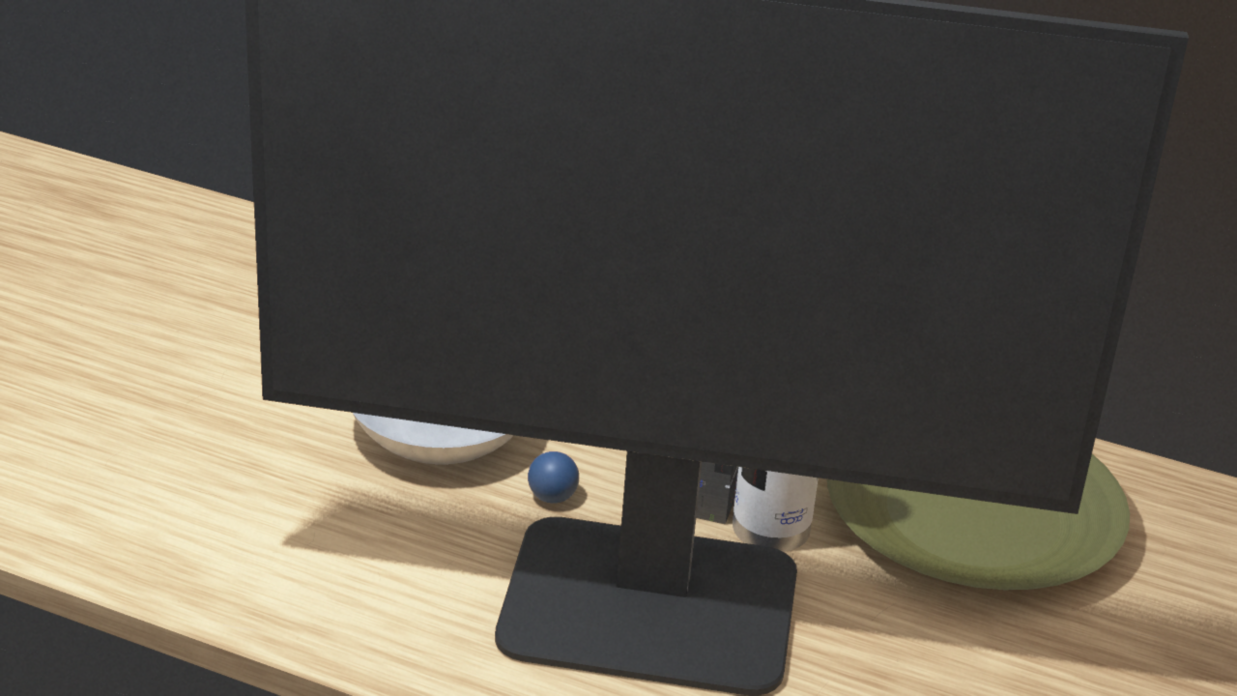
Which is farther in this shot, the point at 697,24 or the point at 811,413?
the point at 811,413

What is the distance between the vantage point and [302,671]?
1501mm

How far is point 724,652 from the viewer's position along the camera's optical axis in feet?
5.02

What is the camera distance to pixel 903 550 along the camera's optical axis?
5.394ft

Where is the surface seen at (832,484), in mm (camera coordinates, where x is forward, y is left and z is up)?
(1692, -178, -113)

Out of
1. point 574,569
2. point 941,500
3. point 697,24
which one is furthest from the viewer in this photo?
point 941,500

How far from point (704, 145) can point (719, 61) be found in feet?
0.20

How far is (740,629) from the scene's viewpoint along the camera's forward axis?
155.4 cm

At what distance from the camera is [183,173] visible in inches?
135.93

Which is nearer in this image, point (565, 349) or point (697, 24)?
point (697, 24)

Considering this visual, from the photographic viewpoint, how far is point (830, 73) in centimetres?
131.6

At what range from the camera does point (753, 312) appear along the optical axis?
142.2cm

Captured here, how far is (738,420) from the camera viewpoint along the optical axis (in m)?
1.47

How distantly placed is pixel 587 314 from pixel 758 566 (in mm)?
295

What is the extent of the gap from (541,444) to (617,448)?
261 millimetres

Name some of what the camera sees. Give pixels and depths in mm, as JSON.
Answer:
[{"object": "ball", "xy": [553, 477], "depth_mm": 1660}]

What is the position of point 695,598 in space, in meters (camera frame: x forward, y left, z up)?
(1.581, -0.060, -0.194)

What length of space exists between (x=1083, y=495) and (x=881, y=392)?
35.9 centimetres
